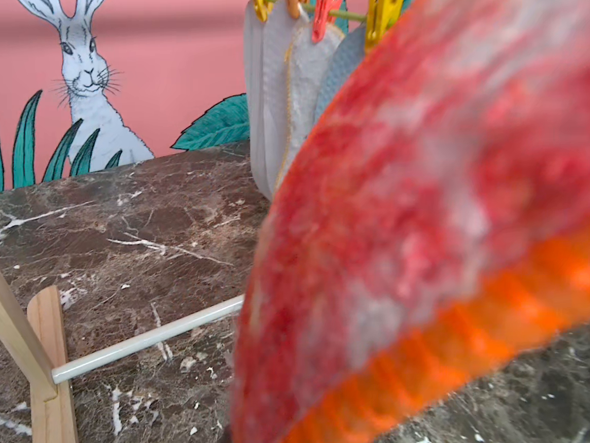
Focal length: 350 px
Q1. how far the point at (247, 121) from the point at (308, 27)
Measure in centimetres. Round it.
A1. 43 centimetres.

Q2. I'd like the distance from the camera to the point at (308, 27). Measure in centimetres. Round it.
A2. 29 centimetres.

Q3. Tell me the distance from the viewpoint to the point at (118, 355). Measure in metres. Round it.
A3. 0.29 metres.

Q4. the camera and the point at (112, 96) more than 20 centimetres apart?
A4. Yes.

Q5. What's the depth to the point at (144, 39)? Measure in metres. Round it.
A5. 0.52 metres.

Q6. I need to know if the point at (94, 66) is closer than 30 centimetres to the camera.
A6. No.

